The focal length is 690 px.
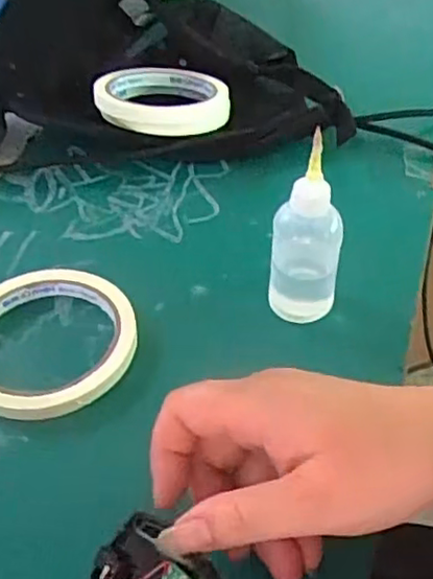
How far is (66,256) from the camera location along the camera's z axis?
434 mm

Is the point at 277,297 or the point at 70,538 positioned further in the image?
the point at 277,297

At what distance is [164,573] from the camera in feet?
0.934

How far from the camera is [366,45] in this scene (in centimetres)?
85.0

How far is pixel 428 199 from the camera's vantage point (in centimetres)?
47.7

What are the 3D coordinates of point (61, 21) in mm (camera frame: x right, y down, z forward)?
(-116, -201, 523)

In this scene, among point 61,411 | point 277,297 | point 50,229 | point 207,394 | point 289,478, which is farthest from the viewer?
point 50,229

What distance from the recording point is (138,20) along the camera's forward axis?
0.574 metres

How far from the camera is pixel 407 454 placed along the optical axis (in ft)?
0.837

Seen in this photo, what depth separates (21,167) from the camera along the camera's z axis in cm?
49.0

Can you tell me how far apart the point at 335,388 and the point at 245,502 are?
56mm

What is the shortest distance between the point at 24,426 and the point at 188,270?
0.444ft

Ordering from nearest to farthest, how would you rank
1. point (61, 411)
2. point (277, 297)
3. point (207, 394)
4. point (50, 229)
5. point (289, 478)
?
point (289, 478) → point (207, 394) → point (61, 411) → point (277, 297) → point (50, 229)

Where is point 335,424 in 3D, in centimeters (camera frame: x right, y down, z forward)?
(4.5, 5.1, 25.8)

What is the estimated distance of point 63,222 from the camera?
0.457 metres

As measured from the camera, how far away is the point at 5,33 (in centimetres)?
50.7

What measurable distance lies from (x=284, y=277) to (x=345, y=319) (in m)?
0.044

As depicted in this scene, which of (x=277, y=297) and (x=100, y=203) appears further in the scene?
(x=100, y=203)

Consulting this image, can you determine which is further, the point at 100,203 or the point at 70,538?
the point at 100,203

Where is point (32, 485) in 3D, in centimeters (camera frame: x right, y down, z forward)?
(-8.6, 9.2, 33.2)

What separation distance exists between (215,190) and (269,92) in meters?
0.113

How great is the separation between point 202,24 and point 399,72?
46.2 cm

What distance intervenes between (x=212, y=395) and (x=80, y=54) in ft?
1.171
